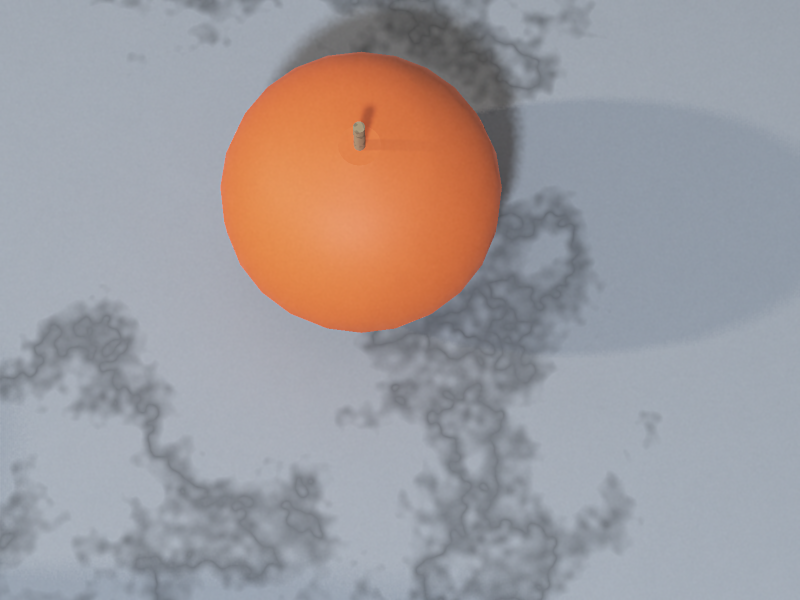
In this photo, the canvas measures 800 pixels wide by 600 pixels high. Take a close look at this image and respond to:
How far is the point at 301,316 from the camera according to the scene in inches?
15.46

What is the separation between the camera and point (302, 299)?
38.3cm

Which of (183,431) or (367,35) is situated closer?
(183,431)

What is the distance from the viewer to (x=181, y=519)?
0.41 m

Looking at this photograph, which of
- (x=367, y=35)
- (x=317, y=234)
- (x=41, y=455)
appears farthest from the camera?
(x=367, y=35)

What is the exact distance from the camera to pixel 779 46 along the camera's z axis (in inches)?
17.41

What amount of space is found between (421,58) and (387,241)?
0.09 metres

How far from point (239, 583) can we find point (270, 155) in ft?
0.33

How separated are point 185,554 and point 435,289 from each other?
8.6 cm

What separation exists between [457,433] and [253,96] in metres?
0.10

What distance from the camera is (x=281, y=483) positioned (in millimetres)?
409

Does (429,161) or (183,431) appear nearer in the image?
(429,161)

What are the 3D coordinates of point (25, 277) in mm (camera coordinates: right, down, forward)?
(-90, -5, 423)

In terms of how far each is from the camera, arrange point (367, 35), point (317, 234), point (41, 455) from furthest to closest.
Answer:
point (367, 35) → point (41, 455) → point (317, 234)

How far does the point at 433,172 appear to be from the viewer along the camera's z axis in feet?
1.22

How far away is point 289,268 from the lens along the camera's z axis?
377 mm

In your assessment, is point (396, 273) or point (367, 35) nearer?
point (396, 273)

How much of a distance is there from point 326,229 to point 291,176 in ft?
0.04

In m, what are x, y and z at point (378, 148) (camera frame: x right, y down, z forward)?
(-0.005, -0.032, 0.371)

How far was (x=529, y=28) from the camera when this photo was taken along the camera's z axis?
44.3 centimetres

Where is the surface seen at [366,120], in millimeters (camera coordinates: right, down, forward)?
(-7, -38, 373)

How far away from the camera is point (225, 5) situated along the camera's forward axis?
0.44m
